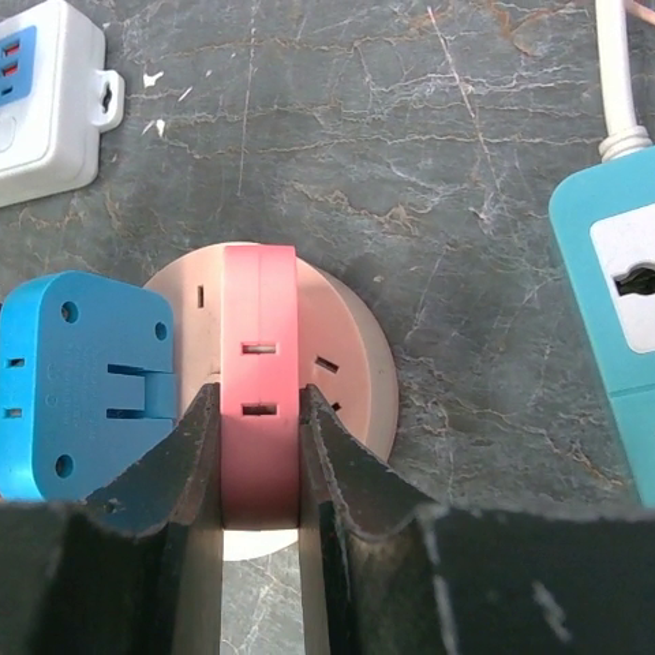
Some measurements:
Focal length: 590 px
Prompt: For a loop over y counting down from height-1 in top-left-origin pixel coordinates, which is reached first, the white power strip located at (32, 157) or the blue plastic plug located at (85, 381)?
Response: the blue plastic plug

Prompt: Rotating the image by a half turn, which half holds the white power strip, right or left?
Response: right

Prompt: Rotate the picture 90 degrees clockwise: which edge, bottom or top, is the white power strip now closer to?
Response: top

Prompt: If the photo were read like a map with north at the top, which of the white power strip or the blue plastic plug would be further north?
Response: the white power strip

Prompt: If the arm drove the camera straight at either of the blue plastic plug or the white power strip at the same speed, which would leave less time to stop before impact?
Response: the blue plastic plug

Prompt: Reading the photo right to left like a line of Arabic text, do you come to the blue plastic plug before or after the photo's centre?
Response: after

